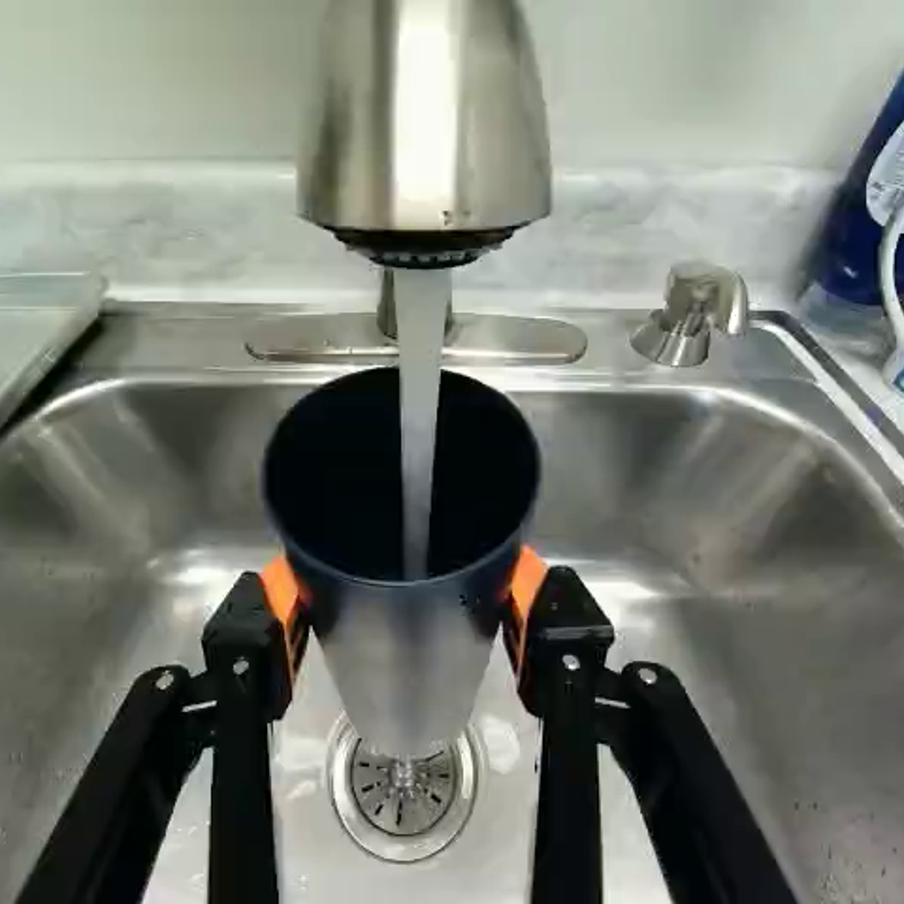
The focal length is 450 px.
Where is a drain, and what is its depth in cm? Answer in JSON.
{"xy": [403, 808], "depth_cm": 33.6}
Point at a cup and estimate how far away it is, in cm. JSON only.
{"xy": [332, 503], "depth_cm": 15.1}
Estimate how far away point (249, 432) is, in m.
0.354
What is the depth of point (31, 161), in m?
0.356
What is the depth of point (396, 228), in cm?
7.6
